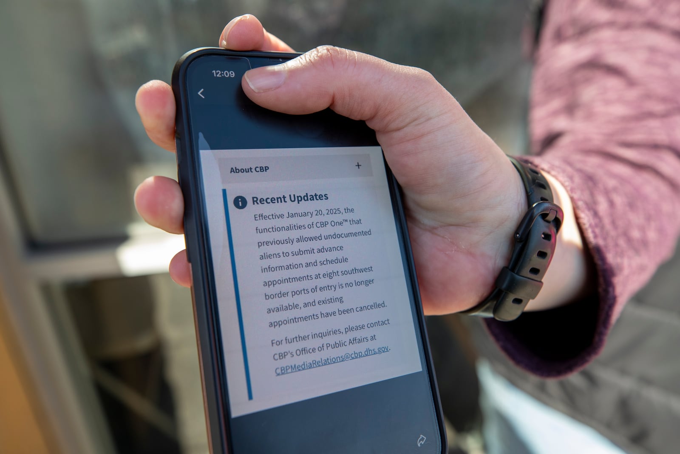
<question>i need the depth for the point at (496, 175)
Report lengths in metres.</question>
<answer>0.180</answer>
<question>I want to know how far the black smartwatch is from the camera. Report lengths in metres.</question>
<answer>0.174</answer>
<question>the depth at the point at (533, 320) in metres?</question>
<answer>0.211</answer>
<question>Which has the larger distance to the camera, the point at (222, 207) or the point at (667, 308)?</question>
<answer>point at (667, 308)</answer>
